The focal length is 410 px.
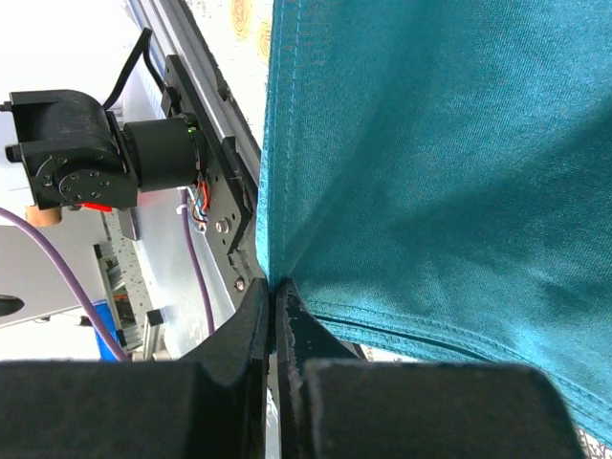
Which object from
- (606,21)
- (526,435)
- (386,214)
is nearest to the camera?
(526,435)

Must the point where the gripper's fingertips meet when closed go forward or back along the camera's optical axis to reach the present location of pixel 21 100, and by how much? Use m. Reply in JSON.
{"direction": "forward", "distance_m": 0.142}

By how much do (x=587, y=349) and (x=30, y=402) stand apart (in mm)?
154

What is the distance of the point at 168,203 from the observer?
21.27 inches

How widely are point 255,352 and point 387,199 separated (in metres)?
0.094

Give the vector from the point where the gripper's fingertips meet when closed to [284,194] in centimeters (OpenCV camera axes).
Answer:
(0.5, -3.1, -1.7)

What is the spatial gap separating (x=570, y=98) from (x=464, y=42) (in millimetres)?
35

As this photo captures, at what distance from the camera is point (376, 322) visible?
16.2 centimetres

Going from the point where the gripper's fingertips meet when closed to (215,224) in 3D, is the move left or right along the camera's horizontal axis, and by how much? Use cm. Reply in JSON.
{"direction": "left", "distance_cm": 7.3}

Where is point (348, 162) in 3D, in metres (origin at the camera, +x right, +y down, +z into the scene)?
(0.014, -0.023, 0.145)

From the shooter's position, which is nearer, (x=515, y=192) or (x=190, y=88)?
(x=515, y=192)

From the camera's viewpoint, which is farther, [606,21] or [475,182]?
[475,182]

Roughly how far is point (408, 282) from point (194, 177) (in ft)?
0.849

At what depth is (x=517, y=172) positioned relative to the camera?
138mm

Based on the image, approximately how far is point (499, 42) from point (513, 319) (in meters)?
0.094

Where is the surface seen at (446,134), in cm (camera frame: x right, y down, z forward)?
(4.8, -3.3, 14.6)

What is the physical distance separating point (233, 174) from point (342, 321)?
210 mm

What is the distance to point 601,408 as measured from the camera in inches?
5.28

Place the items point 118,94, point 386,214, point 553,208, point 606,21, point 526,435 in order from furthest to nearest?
point 118,94 > point 386,214 > point 553,208 > point 606,21 > point 526,435

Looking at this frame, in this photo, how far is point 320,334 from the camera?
3.58 inches

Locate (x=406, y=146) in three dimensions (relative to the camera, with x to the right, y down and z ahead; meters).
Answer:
(0.036, -0.029, 0.150)

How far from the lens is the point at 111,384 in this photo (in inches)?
1.23

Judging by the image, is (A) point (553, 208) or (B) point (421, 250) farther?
(B) point (421, 250)

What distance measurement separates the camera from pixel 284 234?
13.6 centimetres

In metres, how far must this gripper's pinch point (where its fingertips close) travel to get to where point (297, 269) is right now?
0.011

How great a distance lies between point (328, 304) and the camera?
155mm

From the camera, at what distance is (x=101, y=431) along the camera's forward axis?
1.14 inches
